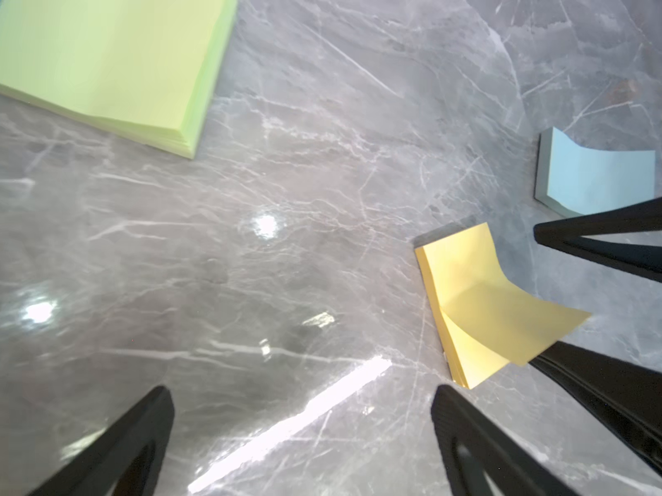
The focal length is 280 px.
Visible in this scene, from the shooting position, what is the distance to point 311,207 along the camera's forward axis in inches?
5.63

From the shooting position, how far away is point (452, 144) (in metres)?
0.19

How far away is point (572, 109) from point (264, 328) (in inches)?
11.64

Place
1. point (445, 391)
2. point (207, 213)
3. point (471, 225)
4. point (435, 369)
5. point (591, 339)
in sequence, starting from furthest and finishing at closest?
point (591, 339)
point (471, 225)
point (435, 369)
point (207, 213)
point (445, 391)

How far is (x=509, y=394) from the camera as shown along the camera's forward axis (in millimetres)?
189

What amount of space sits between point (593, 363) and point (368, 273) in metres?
0.10

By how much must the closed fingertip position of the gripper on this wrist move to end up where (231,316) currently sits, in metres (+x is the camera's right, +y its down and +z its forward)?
(-0.036, -0.020, 0.027)

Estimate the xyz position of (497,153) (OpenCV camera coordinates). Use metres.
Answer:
(0.115, -0.062, 0.206)

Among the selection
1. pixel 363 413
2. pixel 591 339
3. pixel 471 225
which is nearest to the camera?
pixel 363 413

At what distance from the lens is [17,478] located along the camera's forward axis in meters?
0.09

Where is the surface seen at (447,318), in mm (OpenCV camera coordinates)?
(64, 37, 164)

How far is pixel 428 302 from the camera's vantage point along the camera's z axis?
16.9cm

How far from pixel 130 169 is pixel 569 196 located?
0.28 m

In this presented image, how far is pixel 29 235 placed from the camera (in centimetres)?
9.4

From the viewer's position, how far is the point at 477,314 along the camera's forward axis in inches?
6.40

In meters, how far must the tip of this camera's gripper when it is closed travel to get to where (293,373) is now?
0.04

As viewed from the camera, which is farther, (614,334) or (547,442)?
(614,334)

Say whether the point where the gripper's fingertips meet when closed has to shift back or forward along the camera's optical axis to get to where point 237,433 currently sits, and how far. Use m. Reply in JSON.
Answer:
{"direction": "forward", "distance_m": 0.024}

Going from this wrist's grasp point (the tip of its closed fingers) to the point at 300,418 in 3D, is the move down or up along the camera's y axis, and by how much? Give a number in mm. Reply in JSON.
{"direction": "down", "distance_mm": 26}

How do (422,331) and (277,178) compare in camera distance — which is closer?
(277,178)

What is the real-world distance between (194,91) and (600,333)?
31.3cm

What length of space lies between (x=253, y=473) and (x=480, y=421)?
0.10m

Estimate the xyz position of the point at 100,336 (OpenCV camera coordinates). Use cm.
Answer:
(-9.0, 3.3, 10.1)

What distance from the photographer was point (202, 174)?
0.399ft

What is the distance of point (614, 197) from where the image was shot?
224 millimetres

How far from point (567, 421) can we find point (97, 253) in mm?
297

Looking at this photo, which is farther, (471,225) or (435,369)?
(471,225)
